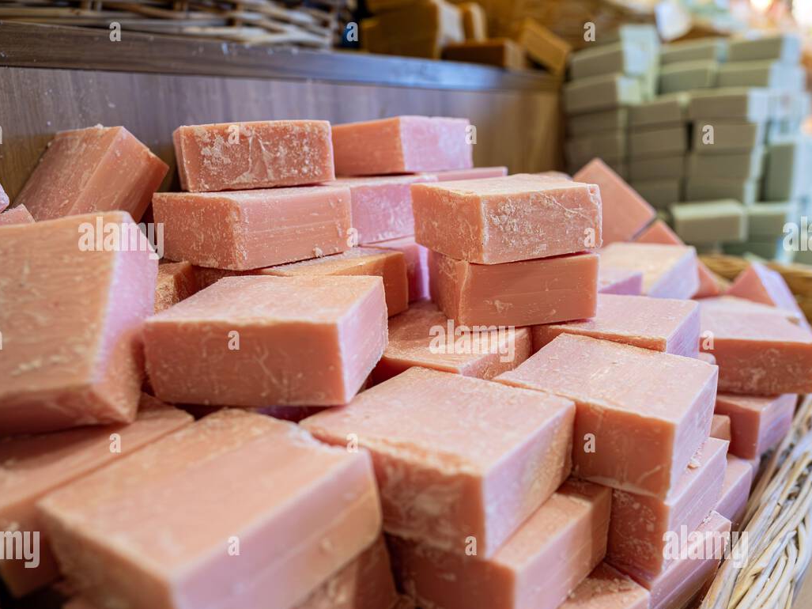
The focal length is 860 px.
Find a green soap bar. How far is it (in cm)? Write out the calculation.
Position in the image: (708, 221)
Edge pixels: (671, 220), (745, 222)
Span in pixels = √((745 - 671)² + (222 - 220)²) = 74 px
Physical span ≈ 7.0 cm
Depth = focal length · physical span / span in pixels = 860 · 7.0 / 74 = 81.4 cm
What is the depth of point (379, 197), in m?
0.537
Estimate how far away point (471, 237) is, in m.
0.454
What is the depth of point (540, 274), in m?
0.471
